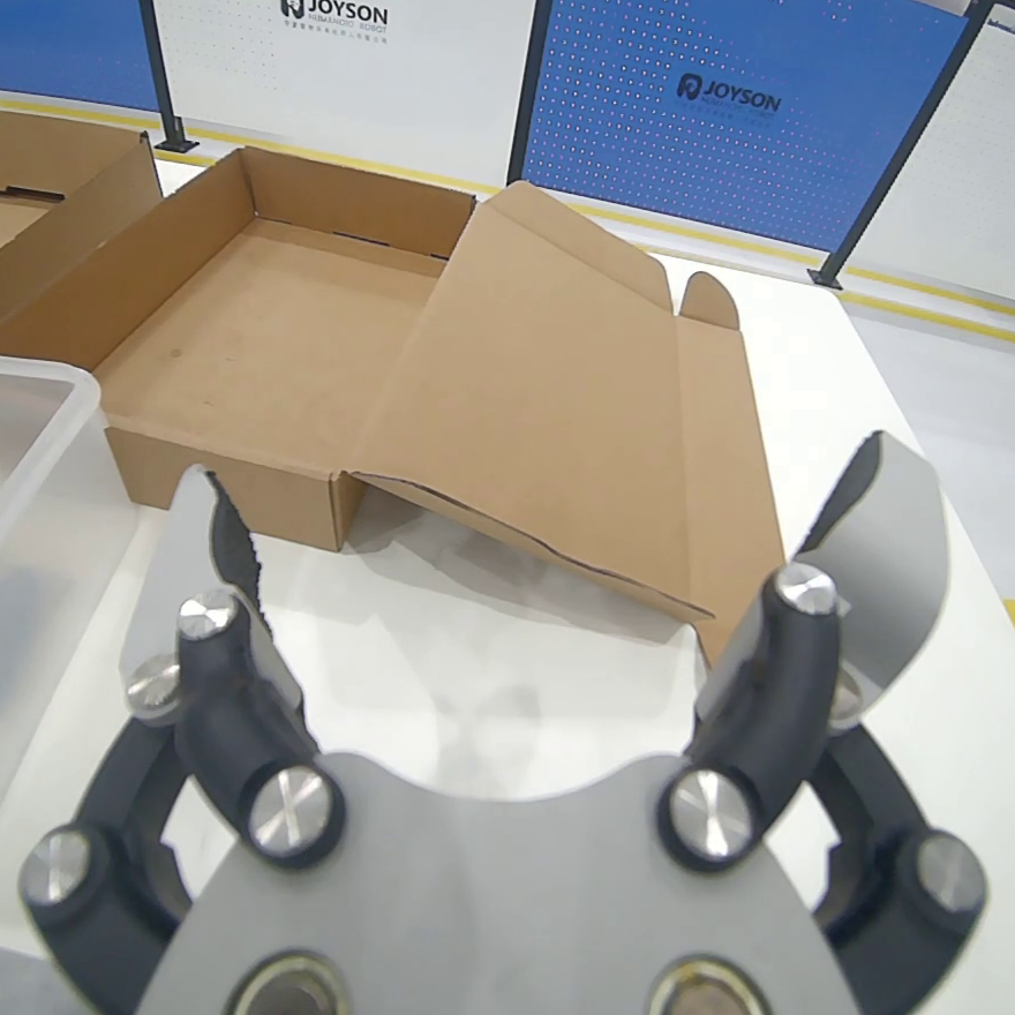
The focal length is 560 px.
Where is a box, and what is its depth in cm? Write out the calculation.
Position in the image: (279, 326)
Edges: (71, 271), (764, 461)
Size in the image = sqrt((764 - 71)**2 + (461 - 271)**2) = 719 px
Physical size ~ 48.3 cm
Depth = focal length * physical size / size in the image = 560 * 48.3 / 719 = 37.6 cm
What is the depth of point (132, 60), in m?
2.175
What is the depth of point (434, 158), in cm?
236.1
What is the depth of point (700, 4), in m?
1.856
